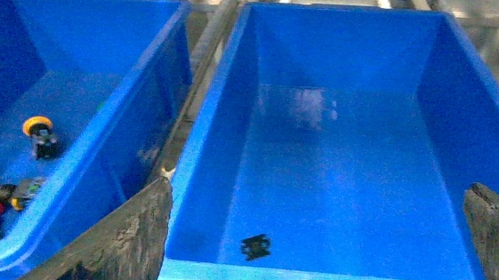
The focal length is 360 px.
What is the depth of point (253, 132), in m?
0.62
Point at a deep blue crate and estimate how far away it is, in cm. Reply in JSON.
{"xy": [350, 121], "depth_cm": 64.9}
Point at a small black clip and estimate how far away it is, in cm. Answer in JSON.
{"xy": [255, 247], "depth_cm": 44.9}
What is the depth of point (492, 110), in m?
0.43
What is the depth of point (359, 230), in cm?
47.4
